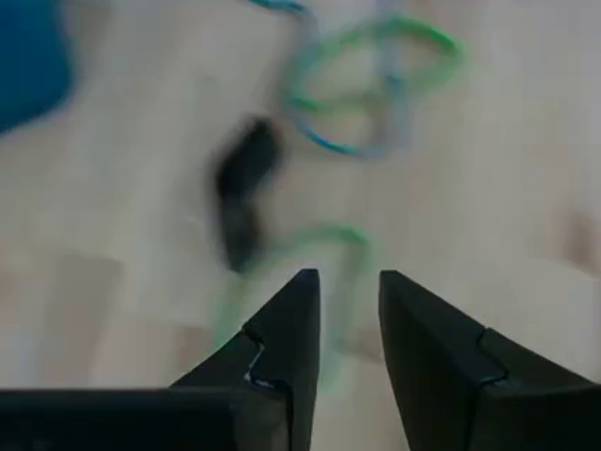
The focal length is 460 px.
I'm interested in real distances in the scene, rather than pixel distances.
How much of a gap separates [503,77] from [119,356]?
18.9cm

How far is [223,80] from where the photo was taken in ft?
0.685

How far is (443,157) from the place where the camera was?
7.21 inches

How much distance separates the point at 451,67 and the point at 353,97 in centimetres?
4.4

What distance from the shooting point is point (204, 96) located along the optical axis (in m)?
0.208

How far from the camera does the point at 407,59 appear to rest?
0.198m

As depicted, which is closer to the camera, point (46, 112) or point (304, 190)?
point (304, 190)

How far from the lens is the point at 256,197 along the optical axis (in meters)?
0.190

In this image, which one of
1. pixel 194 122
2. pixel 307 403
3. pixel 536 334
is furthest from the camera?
pixel 194 122

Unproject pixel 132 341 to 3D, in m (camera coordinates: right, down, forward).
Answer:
(-0.064, 0.044, 0.180)

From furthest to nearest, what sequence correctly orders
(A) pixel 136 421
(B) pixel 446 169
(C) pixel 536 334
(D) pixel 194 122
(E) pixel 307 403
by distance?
(D) pixel 194 122
(B) pixel 446 169
(C) pixel 536 334
(E) pixel 307 403
(A) pixel 136 421

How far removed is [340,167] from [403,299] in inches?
4.24

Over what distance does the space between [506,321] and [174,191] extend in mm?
138

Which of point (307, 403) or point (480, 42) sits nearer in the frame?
point (307, 403)

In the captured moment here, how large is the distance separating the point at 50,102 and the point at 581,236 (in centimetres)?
22.6

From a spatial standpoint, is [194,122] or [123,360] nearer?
[123,360]

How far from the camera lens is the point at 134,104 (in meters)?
0.212

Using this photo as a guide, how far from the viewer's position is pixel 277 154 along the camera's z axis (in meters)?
0.191

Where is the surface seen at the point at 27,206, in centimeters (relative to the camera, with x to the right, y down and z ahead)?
(-11.8, -0.8, 20.5)

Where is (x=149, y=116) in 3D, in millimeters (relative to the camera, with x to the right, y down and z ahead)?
(-68, -49, 209)

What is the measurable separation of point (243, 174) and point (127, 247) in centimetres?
5.8

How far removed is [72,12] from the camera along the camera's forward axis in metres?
0.235

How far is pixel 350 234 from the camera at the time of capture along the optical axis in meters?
0.179
